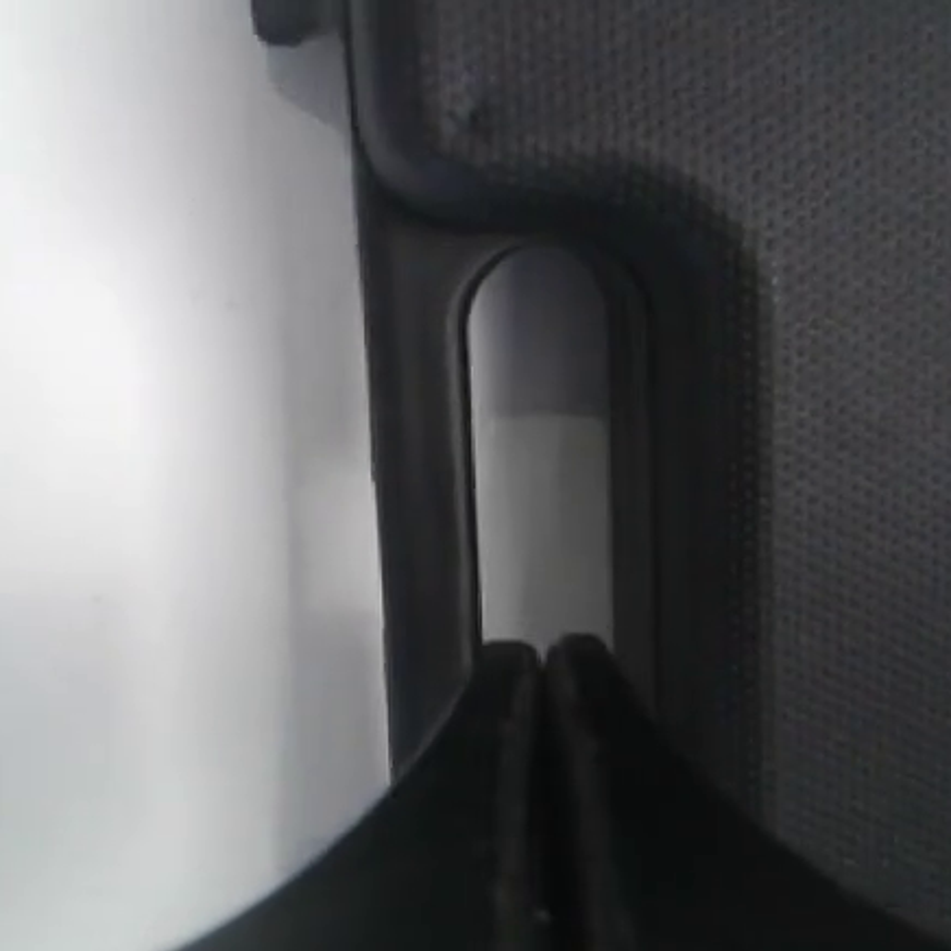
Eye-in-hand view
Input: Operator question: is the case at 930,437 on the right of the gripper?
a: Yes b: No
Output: a: Yes
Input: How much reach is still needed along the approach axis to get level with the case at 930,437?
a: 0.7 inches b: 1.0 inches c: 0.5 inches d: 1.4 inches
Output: d: 1.4 inches
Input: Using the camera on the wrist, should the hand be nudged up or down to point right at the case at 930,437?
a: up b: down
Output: a: up
